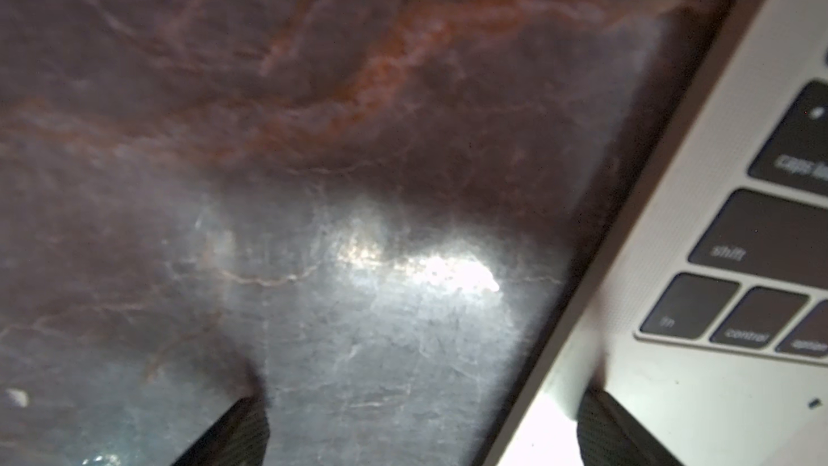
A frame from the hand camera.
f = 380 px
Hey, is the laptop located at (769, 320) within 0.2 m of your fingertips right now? Yes
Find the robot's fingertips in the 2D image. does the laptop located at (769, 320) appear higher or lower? Higher
